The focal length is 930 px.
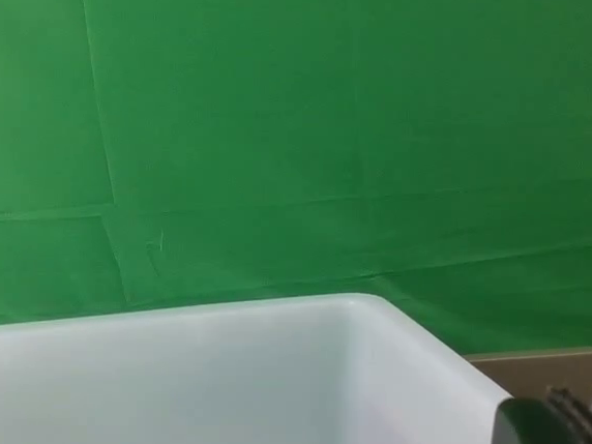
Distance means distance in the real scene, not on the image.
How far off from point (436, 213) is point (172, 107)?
0.693ft

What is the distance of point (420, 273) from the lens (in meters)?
0.71

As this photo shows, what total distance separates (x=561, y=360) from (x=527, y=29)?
9.83 inches

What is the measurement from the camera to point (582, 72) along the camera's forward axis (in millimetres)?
704

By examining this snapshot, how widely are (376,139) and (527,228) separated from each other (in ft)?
0.45

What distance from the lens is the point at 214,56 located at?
65.6 cm

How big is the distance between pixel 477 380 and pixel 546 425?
0.43m

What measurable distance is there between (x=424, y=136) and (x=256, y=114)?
0.12 m

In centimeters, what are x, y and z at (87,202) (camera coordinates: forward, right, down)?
(66.1, -14.9, -1.4)

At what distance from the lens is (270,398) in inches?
25.97

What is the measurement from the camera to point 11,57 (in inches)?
24.95

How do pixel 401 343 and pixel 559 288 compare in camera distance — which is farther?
pixel 559 288

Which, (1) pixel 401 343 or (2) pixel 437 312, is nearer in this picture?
(1) pixel 401 343

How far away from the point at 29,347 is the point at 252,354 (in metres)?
0.15

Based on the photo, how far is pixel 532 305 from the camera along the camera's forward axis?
2.407ft

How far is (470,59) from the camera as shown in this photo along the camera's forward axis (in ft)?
2.26

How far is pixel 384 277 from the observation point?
0.71 m

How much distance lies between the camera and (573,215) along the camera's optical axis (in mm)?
725

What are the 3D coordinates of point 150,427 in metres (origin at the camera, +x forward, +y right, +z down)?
(0.644, -0.101, 0.144)

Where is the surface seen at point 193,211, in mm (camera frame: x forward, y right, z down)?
(675, -75, -8)
